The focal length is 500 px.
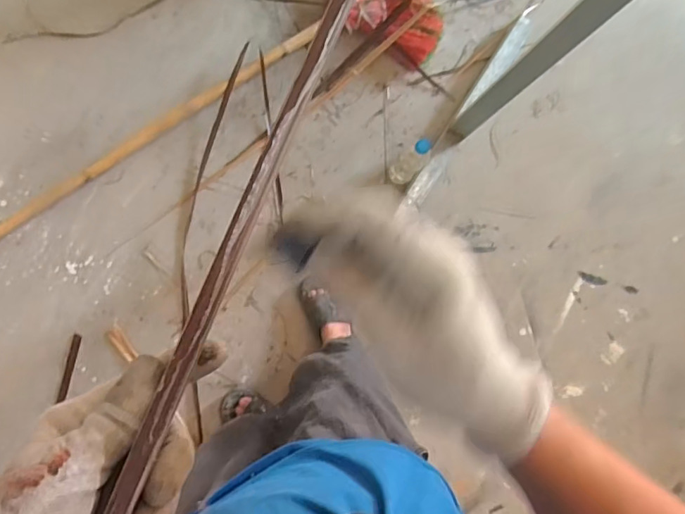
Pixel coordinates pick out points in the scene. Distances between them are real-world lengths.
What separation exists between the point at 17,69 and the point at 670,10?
1.67 m

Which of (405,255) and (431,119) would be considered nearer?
(405,255)

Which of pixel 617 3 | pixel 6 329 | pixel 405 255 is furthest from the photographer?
pixel 6 329

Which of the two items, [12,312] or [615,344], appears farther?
[615,344]

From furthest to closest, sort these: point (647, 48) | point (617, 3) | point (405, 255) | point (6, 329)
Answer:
point (647, 48)
point (6, 329)
point (617, 3)
point (405, 255)

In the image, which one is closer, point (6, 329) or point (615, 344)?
point (6, 329)

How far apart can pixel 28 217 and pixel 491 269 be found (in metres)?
1.12

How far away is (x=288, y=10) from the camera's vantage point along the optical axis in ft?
4.17

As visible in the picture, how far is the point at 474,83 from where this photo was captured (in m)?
1.31

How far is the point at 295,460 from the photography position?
0.46 metres

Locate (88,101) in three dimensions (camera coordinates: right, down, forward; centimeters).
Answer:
(-60.0, -36.9, 119.0)

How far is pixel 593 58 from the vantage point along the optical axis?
132.0 centimetres

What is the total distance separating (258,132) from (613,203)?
93.8 centimetres

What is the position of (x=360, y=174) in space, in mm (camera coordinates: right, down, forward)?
(45, -207, 1272)

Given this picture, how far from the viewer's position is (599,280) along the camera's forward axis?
1.34m

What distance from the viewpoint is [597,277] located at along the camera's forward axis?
1.34 metres

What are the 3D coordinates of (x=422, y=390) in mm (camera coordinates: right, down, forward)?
(34, 56, 211)

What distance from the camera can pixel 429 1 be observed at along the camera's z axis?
126.1 centimetres

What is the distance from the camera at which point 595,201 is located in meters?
1.33

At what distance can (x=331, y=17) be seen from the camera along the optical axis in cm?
25.9

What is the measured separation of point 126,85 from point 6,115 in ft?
0.90

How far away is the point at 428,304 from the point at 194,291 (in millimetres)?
1040

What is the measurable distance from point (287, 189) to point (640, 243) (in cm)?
93.6
